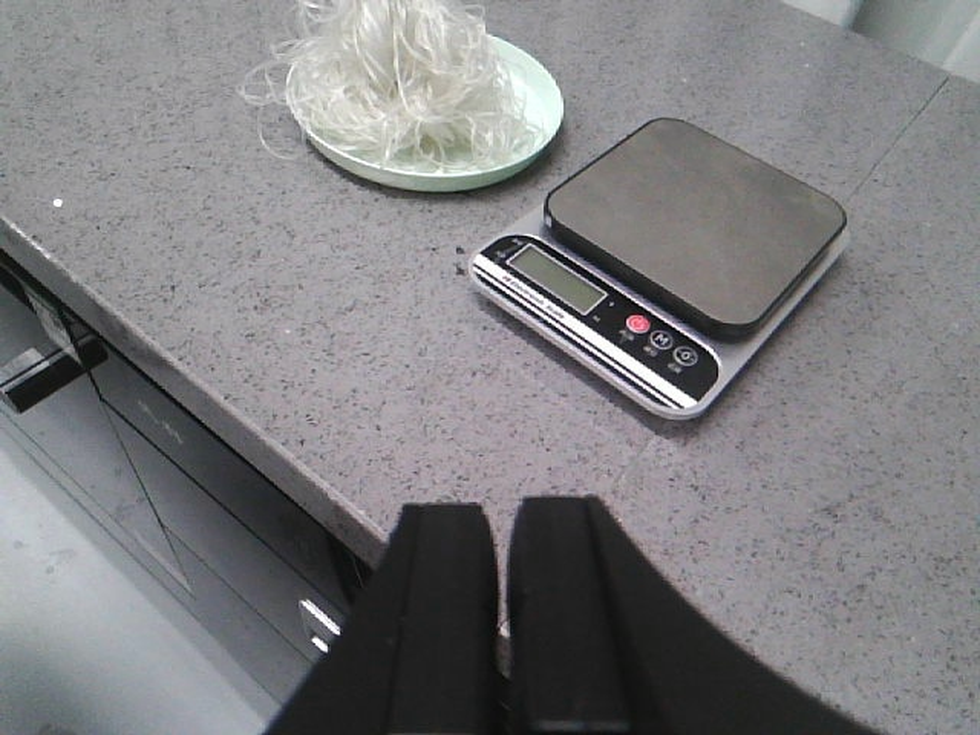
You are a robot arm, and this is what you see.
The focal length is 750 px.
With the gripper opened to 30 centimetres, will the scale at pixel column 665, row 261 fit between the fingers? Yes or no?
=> Yes
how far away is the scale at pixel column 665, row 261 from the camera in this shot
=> Roughly 40.0 centimetres
